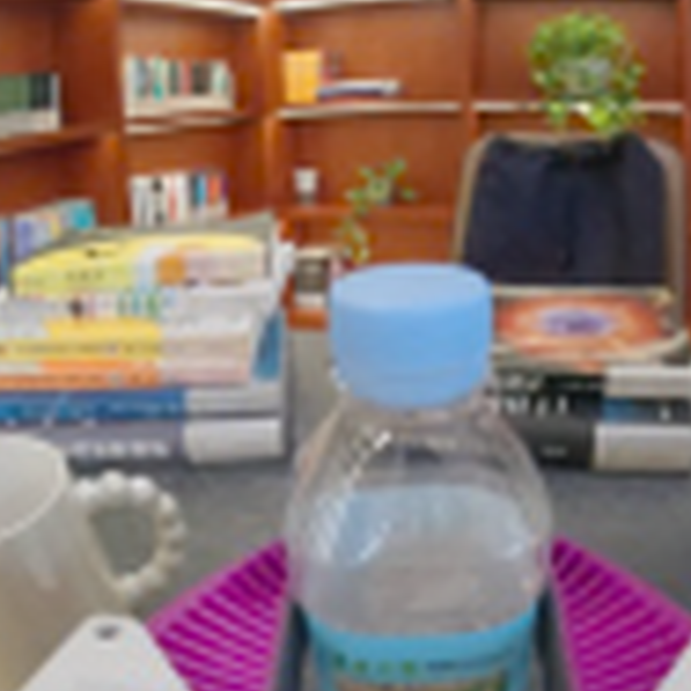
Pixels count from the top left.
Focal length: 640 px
the dark chair seen at (569, 224) distance from lens = 903 mm
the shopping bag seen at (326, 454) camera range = not in view
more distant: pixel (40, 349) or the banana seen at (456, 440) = can't see any banana
estimated depth of pixel (474, 584) = 101 mm
camera depth of pixel (378, 47) = 2149 mm
